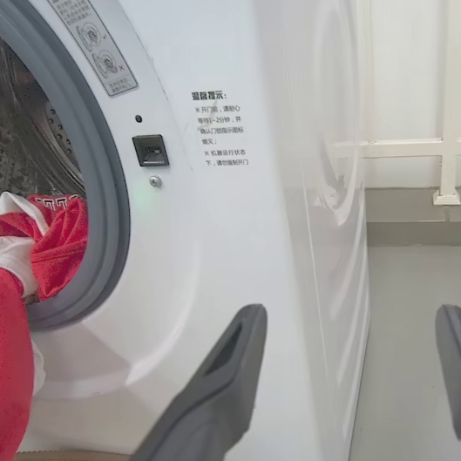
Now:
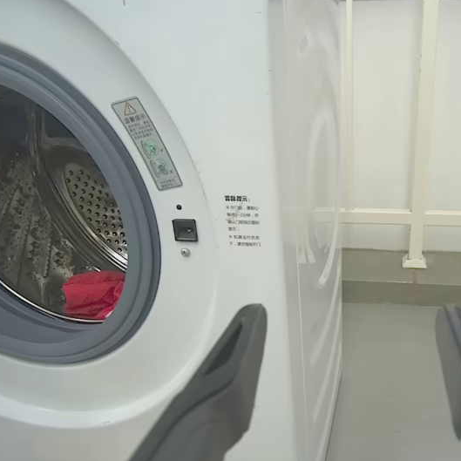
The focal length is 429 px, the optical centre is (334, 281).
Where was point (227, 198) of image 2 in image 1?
[195, 96]
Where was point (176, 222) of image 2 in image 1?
[138, 141]
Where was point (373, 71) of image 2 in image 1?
out of view
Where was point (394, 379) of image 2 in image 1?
[428, 328]
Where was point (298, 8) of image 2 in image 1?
out of view
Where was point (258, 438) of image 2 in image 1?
[271, 413]
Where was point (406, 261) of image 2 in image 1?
[437, 197]
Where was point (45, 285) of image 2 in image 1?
hidden
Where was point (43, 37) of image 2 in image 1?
out of view
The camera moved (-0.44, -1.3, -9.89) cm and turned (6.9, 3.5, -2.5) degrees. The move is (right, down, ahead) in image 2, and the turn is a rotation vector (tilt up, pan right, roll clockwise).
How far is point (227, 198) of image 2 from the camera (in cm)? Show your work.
Same point in image 1: (195, 96)
Lens distortion: small
Corrected for the turn = (195, 96) rotated by (-6.9, -3.5, 2.5) degrees = (179, 145)
Shift in y = 145 − 198 = -53 px
Pixels from centre = 145 − 281 = -136 px
Depth = (focal length × move down − pixels from centre × move ahead) ÷ shift = (429 × (-1.3) − (-136) × (-9.89)) ÷ (-53) = (-557.7 − 1345.04) ÷ (-53) = -1902.74 ÷ (-53) = 35.9 cm
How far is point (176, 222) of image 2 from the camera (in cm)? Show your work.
Same point in image 1: (138, 141)
Lens distortion: small
Corrected for the turn = (138, 141) rotated by (-6.9, -3.5, 2.5) degrees = (118, 184)
Shift in x = 118 − 176 = -58 px
Pixels from centre = 118 − 334 = -216 px
Depth = (focal length × move right − pixels from centre × move ahead) ÷ shift = (429 × (-0.44) − (-216) × (-9.89)) ÷ (-58) = (-188.76 − 2136.24) ÷ (-58) = -2325 ÷ (-58) = 40.1 cm
